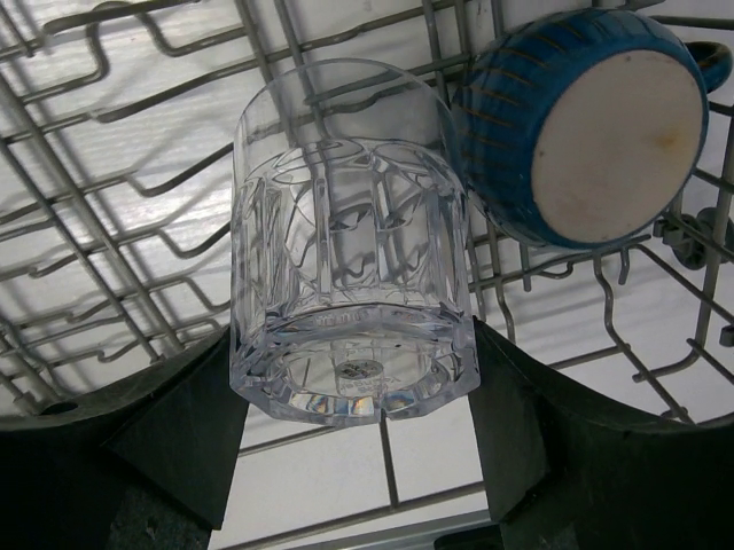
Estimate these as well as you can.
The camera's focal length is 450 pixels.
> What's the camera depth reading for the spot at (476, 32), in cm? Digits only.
18.9
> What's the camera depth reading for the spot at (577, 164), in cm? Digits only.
14.6
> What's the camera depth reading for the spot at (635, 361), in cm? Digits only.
24.2
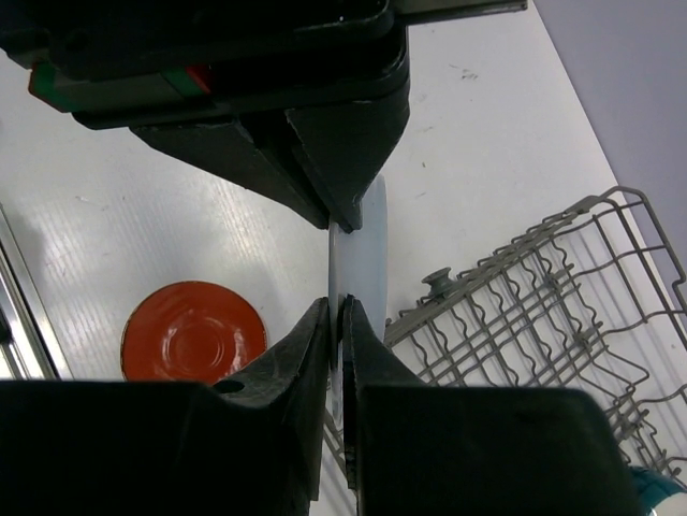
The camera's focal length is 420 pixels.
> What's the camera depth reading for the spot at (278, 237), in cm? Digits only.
42.6
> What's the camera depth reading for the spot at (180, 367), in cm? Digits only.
36.6
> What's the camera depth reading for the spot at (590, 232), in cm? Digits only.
56.1
